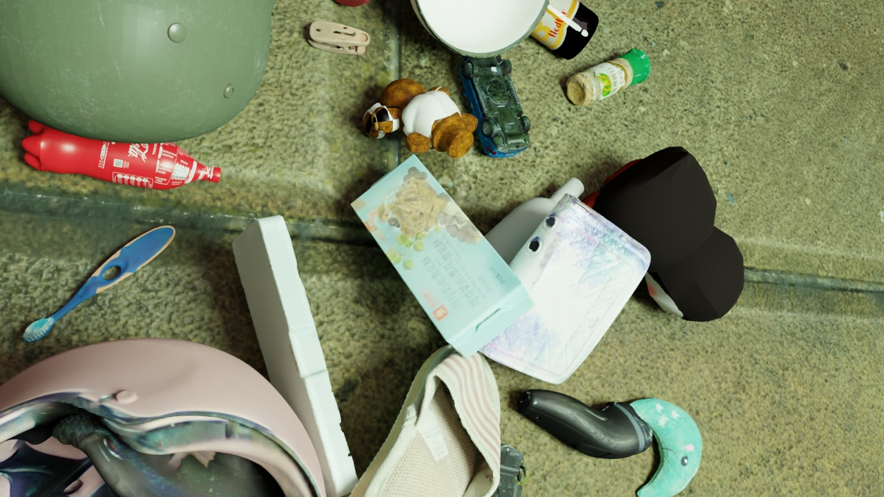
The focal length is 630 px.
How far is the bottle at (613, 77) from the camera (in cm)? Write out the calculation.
Opposite edges: (567, 96), (649, 60)
Physical size ~ 10.6 cm
Apparent size = sqrt((649 - 567)**2 + (96 - 60)**2) = 90 px
Depth = focal length * physical size / apparent size = 630 * 10.6 / 90 = 74.2 cm
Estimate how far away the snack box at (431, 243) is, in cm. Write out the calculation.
Opposite edges: (380, 178), (501, 332)
Physical size ~ 16.7 cm
Apparent size = sqrt((501 - 380)**2 + (332 - 178)**2) = 196 px
Depth = focal length * physical size / apparent size = 630 * 16.7 / 196 = 53.7 cm
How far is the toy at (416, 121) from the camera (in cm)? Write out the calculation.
Opposite edges: (363, 114), (473, 142)
Physical size ~ 10.6 cm
Apparent size = sqrt((473 - 363)**2 + (142 - 114)**2) = 114 px
Depth = focal length * physical size / apparent size = 630 * 10.6 / 114 = 58.6 cm
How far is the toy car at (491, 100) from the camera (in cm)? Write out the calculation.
Opposite edges: (480, 58), (512, 155)
Physical size ~ 10.9 cm
Apparent size = sqrt((512 - 480)**2 + (155 - 58)**2) = 102 px
Depth = focal length * physical size / apparent size = 630 * 10.9 / 102 = 67.3 cm
